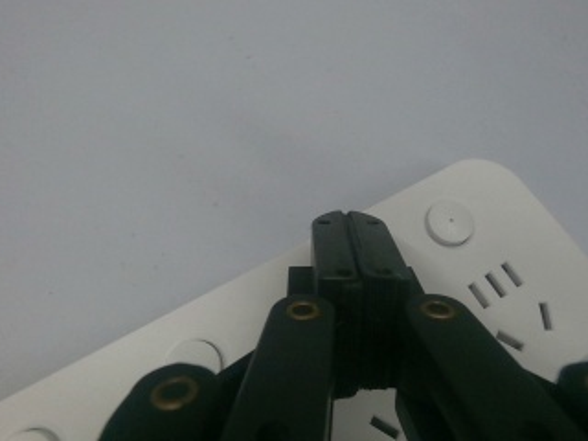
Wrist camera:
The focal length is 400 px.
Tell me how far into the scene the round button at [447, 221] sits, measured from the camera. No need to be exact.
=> 5 inches
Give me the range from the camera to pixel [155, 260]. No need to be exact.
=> 6 inches
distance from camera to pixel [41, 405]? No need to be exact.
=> 4 inches
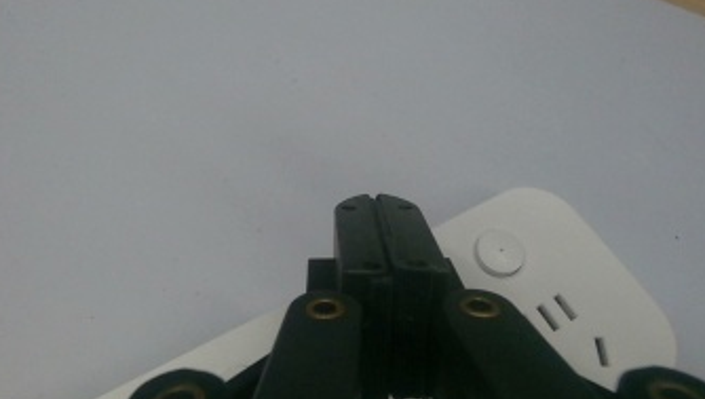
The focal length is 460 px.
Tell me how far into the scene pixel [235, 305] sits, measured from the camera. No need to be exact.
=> 6 inches
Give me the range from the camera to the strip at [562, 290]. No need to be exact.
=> 5 inches
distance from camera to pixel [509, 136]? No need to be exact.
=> 8 inches
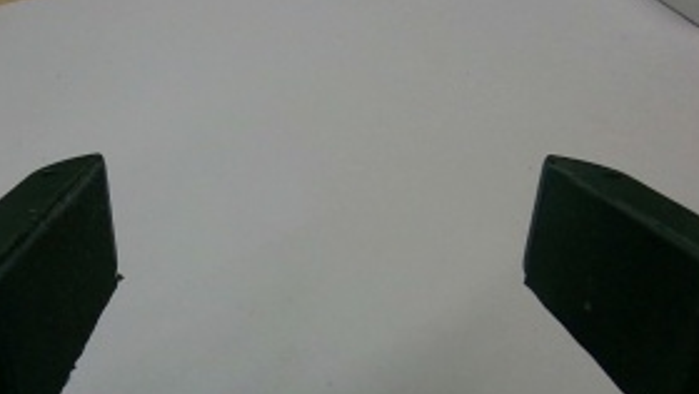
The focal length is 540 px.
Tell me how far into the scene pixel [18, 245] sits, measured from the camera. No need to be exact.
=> 3 inches
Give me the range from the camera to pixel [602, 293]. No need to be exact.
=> 4 inches
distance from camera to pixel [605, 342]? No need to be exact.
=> 4 inches
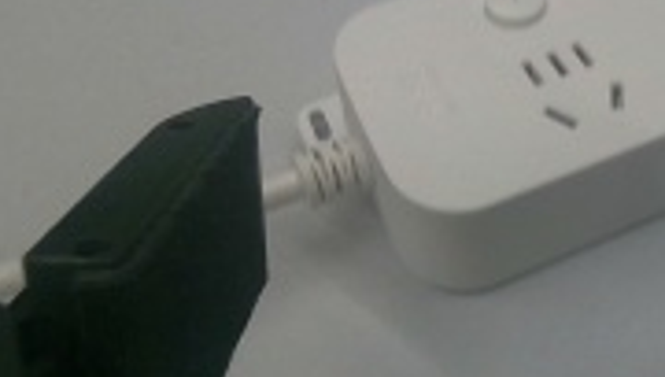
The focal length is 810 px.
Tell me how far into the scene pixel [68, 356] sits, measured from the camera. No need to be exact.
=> 3 inches
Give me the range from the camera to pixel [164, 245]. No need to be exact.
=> 3 inches
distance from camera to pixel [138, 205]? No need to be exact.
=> 3 inches
